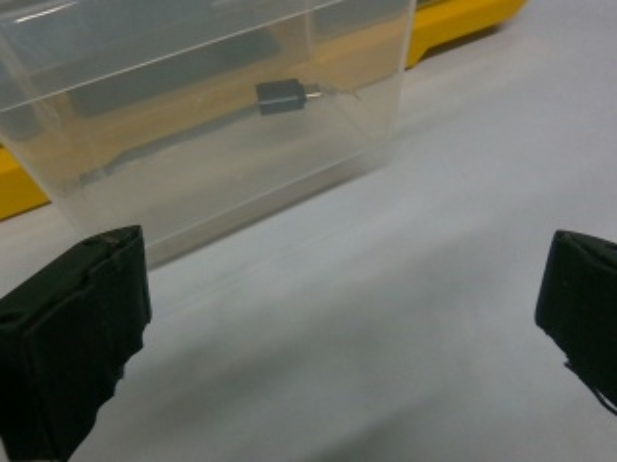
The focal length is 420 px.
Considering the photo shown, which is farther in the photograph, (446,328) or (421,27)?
(421,27)

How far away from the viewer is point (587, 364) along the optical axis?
79mm

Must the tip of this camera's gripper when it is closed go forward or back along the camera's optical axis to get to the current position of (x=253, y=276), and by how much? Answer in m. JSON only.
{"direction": "forward", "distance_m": 0.045}

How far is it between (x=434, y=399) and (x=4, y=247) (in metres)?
0.178

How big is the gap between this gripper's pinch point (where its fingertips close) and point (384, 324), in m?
0.043

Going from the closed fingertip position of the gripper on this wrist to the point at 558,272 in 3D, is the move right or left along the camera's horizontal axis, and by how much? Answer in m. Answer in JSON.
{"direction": "right", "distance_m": 0.042}

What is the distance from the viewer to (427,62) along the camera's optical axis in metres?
0.232

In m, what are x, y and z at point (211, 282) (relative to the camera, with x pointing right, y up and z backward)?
(-0.037, -0.019, -0.158)

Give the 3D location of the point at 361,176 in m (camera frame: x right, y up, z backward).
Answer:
(0.023, 0.024, -0.185)

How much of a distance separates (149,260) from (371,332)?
0.090 meters

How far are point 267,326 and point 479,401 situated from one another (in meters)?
0.072

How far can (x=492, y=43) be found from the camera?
240 millimetres

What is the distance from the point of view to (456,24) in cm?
22.0

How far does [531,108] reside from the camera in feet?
0.674

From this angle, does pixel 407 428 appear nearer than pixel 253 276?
Yes

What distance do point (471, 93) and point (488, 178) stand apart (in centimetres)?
5.9

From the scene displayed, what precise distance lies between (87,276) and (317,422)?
85 millimetres

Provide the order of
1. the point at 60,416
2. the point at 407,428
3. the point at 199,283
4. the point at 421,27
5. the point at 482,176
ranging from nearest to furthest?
1. the point at 60,416
2. the point at 407,428
3. the point at 199,283
4. the point at 482,176
5. the point at 421,27

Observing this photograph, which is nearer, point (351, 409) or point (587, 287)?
point (587, 287)

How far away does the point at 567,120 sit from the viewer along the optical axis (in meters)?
0.199

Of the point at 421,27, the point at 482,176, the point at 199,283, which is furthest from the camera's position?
the point at 421,27

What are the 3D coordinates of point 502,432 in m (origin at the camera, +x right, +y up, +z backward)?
(0.057, -0.060, -0.123)

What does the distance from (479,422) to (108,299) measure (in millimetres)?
110

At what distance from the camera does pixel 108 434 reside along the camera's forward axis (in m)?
0.128

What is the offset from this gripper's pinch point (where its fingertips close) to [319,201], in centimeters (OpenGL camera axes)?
(-0.4, 2.0, -6.5)

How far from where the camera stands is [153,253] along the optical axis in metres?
0.166

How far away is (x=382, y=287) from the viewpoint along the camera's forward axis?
0.501ft
